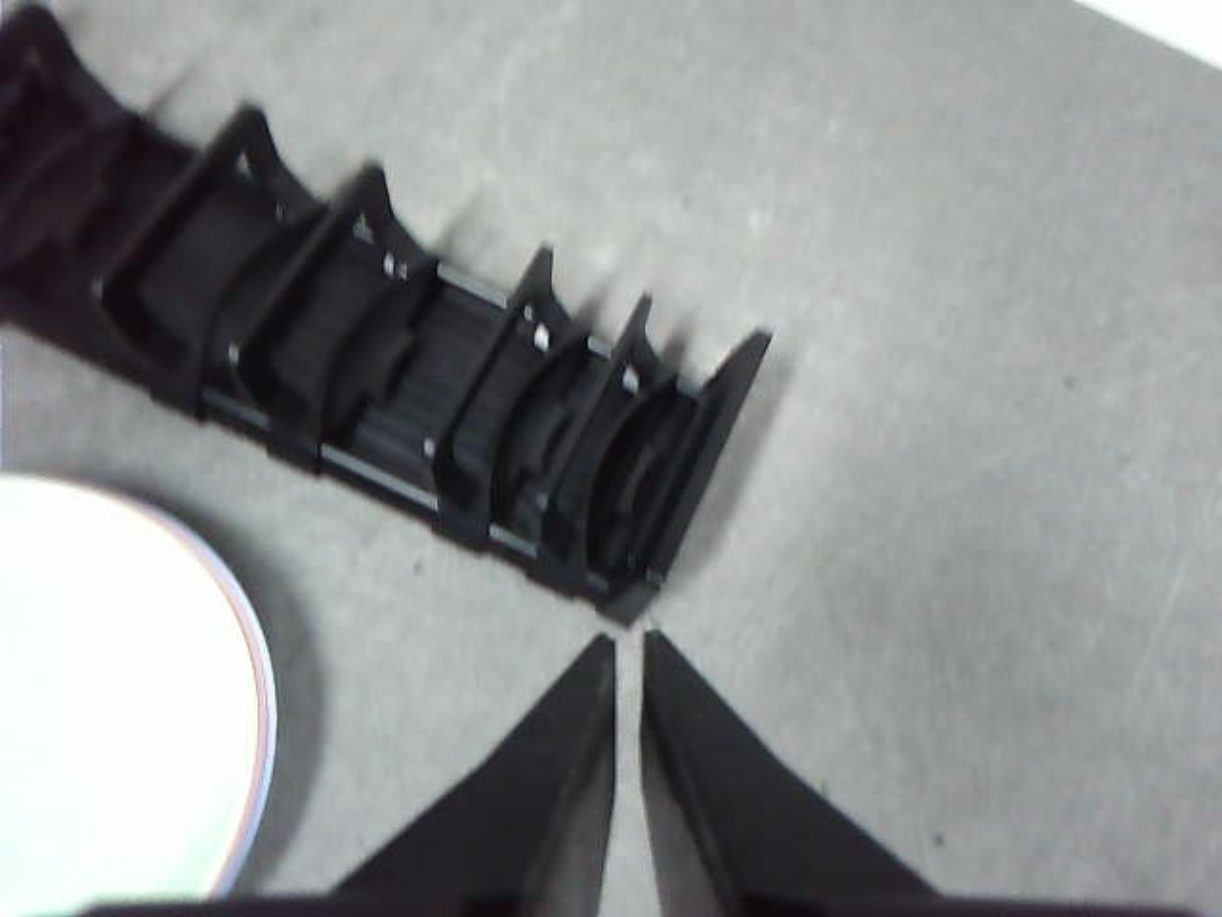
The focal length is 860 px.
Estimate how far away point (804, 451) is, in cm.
42.3
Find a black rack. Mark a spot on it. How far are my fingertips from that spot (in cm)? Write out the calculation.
Where the fingertips would meet: at (633, 662), depth ≈ 12.3 cm
Black rack: at (277, 314), depth ≈ 32.8 cm
Ahead = object depth - fingertip depth = 32.8 - 12.3 = 20.5 cm
Right of the fingertips ≈ -13.3 cm
Down from the fingertips ≈ -8.4 cm
Distance = √(ahead² + right² + down²) = √(20.5² + (-13.3)² + (-8.4)²) = 25.8 cm
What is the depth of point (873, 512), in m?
0.42
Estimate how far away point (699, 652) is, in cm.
37.7
